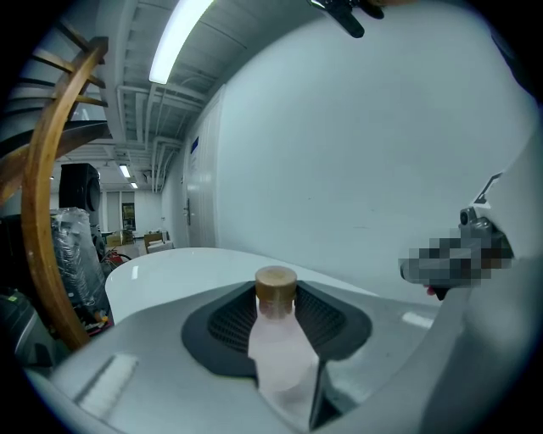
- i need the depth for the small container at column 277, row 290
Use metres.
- roughly 0.083m
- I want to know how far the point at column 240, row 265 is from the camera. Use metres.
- roughly 0.466m
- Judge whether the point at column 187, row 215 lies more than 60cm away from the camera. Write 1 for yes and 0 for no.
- 1
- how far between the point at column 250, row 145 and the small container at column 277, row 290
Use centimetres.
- roughly 67.1cm
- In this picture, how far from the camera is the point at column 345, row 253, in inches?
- roughly 13.6in
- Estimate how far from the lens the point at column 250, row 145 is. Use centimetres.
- roughly 58.9cm
